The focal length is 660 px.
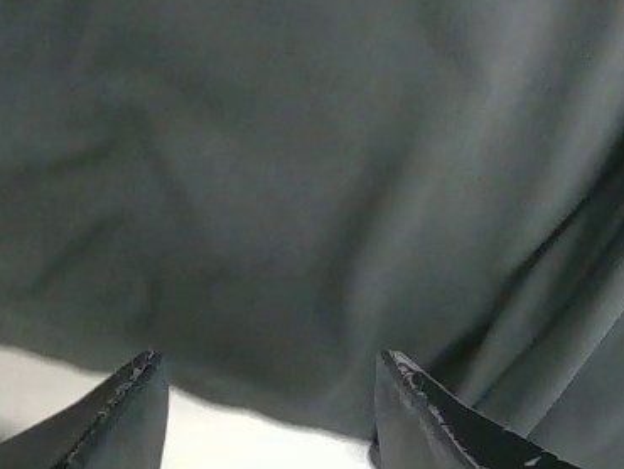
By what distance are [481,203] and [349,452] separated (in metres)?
0.113

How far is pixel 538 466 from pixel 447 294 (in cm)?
9.9

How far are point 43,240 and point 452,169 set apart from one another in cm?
11.0

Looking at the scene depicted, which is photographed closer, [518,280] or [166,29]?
[166,29]

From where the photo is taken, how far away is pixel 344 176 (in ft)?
0.530

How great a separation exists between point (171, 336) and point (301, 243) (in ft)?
0.171

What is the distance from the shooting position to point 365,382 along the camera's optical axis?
200mm

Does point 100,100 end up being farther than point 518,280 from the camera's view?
No

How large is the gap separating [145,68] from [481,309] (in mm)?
107

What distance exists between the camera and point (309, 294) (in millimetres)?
185

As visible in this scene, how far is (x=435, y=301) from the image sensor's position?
0.183 metres

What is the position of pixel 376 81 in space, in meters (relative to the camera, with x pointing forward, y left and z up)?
(0.146, -0.014, 0.033)

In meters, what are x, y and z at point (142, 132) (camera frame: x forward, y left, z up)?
(0.157, 0.041, 0.024)

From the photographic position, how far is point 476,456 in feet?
0.282

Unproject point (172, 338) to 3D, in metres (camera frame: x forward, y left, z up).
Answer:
(0.195, 0.042, -0.031)

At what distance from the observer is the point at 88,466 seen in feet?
0.276

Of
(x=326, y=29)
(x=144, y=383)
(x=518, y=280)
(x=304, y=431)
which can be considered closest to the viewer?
(x=144, y=383)

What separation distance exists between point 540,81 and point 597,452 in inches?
4.55

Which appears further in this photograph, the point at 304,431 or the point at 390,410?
the point at 304,431

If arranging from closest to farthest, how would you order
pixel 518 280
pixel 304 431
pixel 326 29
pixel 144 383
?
pixel 144 383, pixel 326 29, pixel 518 280, pixel 304 431

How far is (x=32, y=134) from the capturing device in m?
0.158

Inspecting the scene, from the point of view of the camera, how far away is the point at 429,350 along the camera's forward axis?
0.194 metres

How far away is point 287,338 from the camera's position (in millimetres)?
194
